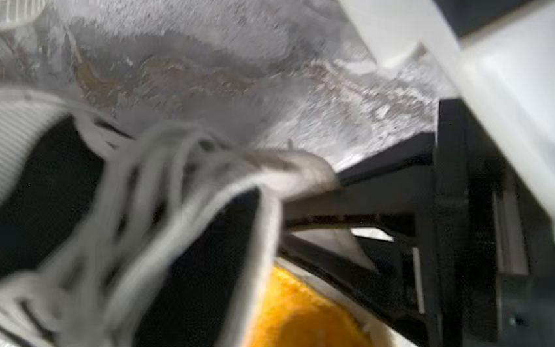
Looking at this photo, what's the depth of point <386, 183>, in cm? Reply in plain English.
In camera coordinates, point <386, 183> has a depth of 17.9 centimeters.
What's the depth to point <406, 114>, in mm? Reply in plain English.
Looking through the camera, point <406, 114> is about 392 millimeters away.
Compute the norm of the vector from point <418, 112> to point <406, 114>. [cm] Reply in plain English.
A straight line from point <418, 112> to point <406, 114> would be 1.4 centimeters long.
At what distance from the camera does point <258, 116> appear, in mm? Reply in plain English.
Point <258, 116> lies at roughly 299 millimeters from the camera.
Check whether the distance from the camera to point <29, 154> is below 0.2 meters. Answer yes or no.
yes
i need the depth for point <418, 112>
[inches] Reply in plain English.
The distance between the lens and point <418, 112> is 15.8 inches.
